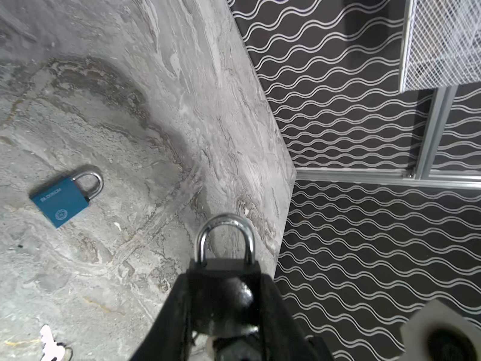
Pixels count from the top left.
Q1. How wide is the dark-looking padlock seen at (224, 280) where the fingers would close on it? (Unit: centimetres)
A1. 3.0

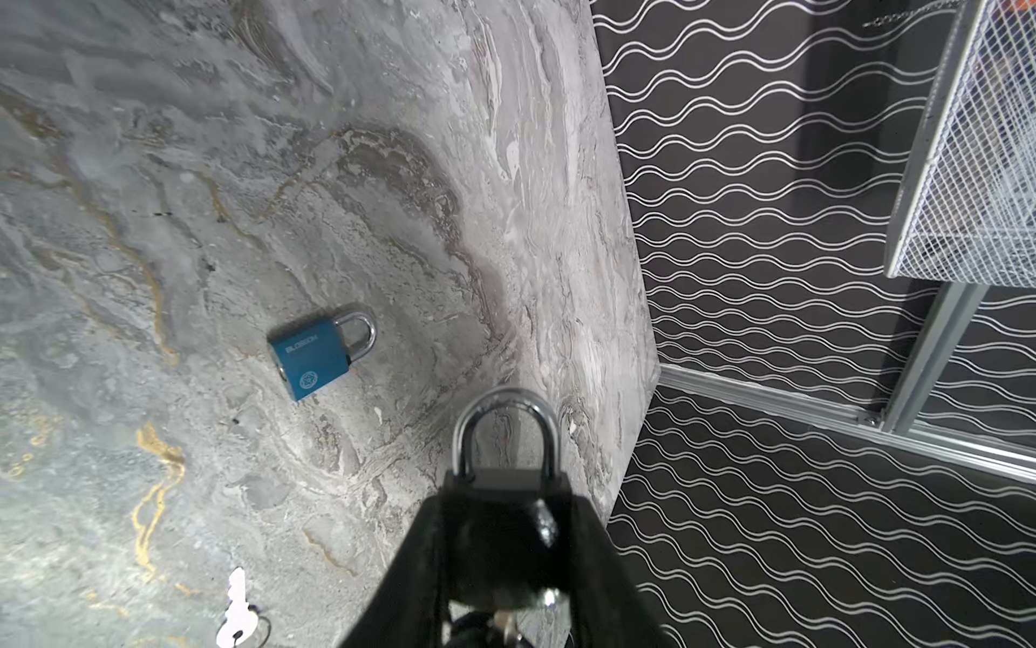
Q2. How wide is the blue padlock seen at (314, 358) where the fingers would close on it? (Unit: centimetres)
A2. 3.6

